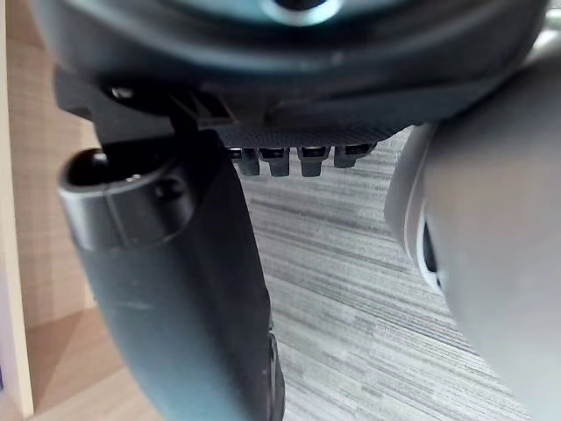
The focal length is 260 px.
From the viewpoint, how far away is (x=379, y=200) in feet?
1.95

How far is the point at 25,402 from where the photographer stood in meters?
0.54

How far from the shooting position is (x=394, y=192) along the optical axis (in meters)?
0.11

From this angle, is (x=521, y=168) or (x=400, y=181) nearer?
(x=521, y=168)

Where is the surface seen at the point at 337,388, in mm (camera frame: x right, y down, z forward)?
(134, 458, 686)

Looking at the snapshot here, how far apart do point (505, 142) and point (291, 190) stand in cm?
64.1

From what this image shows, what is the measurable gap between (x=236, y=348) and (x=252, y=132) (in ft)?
0.18

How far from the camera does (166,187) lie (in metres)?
0.05

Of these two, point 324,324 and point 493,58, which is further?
point 324,324

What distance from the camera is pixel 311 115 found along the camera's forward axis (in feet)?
0.20

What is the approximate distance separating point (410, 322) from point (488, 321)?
59.5 cm

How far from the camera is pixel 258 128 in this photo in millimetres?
67

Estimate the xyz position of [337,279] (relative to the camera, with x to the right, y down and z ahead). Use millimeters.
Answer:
(129, 165, 660)

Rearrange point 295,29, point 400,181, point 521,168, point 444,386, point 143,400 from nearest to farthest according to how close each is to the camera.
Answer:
point 295,29, point 521,168, point 400,181, point 444,386, point 143,400

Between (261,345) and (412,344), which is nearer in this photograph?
(261,345)

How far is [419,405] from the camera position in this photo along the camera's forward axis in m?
0.59

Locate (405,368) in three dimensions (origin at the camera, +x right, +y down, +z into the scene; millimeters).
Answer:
(270, 353, 597)

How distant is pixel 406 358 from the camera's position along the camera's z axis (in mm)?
594

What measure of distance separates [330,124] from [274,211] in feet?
2.19

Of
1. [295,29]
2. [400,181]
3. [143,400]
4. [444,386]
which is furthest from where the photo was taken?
[143,400]

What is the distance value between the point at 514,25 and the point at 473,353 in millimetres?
673

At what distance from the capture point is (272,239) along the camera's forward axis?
74.6cm

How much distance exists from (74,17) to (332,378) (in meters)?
0.81
